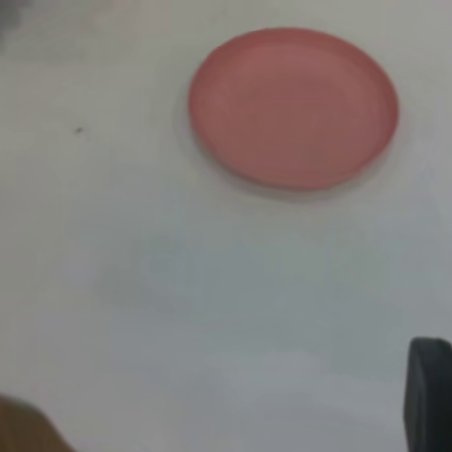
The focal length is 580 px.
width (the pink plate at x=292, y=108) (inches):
8
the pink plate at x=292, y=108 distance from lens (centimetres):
58
